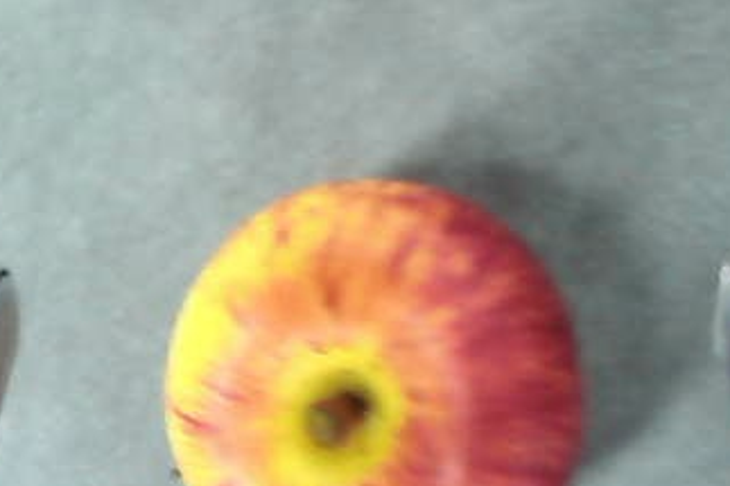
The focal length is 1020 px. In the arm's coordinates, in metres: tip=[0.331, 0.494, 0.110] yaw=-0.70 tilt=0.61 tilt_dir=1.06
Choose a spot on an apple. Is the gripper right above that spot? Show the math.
Apple: at (378, 385)
Where the gripper would land: (399, 303)
Gap right in the picture ≈ -0.003 m
Gap up in the picture ≈ -0.012 m
Picture right, in the arm's axes = (cos(yaw), sin(yaw)) = (cos(-0.70), sin(-0.70)) = (0.765, -0.644)
Picture up, in the arm's axes = (-sin(yaw), cos(yaw)) = (0.644, 0.765)
Move = gap right × picture right + gap up × picture up = -0.003 × (0.765, -0.644) + (-0.012) × (0.644, 0.765) = (-0.010, -0.007) m
Goal = tip + move = (0.331, 0.494) + (-0.010, -0.007) = (0.321, 0.487) m
Distance to move = √((-0.010)² + (-0.007)²) = 0.012 m
Lined up (within 0.02 m)? 0.012 < 0.02, so yes
